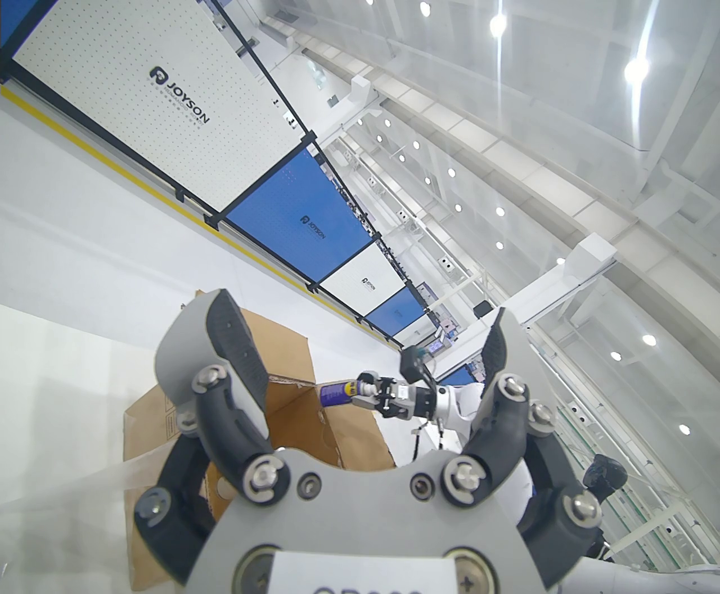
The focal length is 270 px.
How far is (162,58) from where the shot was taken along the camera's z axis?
1.438 metres

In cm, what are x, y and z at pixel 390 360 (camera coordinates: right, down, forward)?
(45.7, 120.8, 509.6)

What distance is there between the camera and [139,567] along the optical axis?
0.277 metres

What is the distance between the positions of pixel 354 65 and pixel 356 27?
1177mm

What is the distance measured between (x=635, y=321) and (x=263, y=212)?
9.146 meters

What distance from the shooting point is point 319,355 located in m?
2.600

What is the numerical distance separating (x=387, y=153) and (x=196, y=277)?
1065.2 cm

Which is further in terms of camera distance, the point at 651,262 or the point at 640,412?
the point at 640,412

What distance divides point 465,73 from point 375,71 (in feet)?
14.332

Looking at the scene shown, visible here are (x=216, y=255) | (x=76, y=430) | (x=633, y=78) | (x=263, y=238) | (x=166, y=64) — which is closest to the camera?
(x=76, y=430)

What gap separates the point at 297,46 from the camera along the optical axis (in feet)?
33.001

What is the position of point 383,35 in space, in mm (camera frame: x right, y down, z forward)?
(535, -8915, 8673)

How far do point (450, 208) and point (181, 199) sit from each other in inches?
370.60

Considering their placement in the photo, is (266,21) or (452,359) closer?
(452,359)

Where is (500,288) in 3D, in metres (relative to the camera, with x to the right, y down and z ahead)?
(4.429, -0.272, 8.840)

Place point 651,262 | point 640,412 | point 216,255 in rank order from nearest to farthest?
point 216,255 → point 651,262 → point 640,412

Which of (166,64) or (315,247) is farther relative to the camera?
(315,247)

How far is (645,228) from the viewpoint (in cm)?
587.9

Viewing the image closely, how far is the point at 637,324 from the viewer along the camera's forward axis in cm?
663.3

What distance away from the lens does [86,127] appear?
1.562m

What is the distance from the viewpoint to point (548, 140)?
6993mm

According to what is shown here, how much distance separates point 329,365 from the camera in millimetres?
2635

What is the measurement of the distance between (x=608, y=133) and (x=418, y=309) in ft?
19.774
